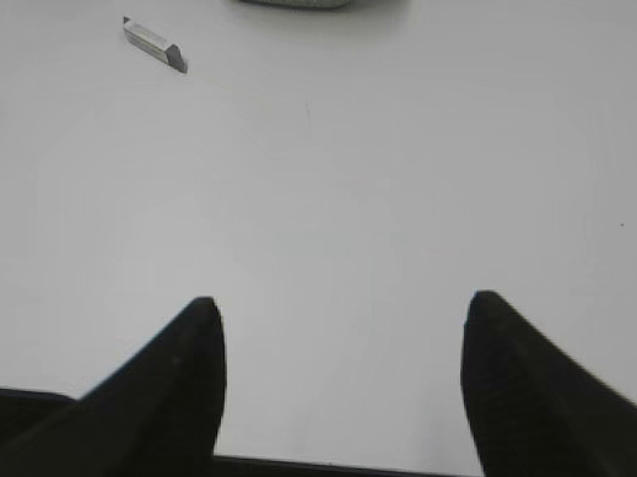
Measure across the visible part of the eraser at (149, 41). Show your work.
Physical size ≈ 5.6 cm
Opposite edges: (122, 25), (187, 65)
Size in the image = √((187 − 122)² + (65 − 25)²) = 76 px
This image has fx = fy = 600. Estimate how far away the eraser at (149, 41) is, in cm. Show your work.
Depth = focal length × physical size ÷ size in the image = 600 × 5.6 ÷ 76 = 44.2 cm
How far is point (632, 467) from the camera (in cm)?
6.5
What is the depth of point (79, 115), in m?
0.421
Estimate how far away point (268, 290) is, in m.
0.355
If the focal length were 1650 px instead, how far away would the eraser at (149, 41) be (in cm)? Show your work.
Depth = focal length × physical size ÷ size in the image = 1650 × 5.6 ÷ 76 = 121.6 cm
